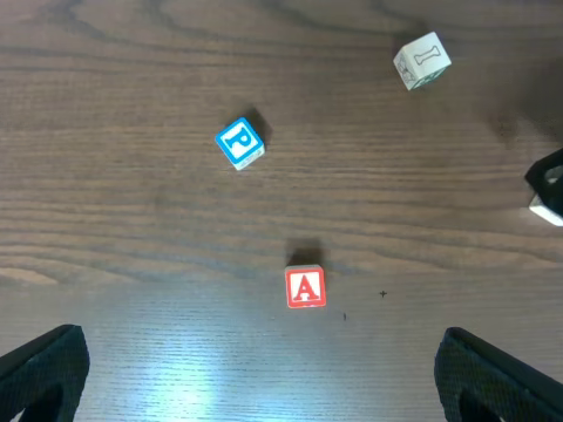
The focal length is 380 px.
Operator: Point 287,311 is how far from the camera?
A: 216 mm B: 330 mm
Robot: B: 330 mm
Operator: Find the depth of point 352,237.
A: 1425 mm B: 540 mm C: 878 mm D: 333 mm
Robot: D: 333 mm
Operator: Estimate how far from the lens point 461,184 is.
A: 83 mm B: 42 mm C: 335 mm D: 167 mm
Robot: C: 335 mm
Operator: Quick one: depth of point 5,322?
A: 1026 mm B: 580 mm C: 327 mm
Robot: C: 327 mm
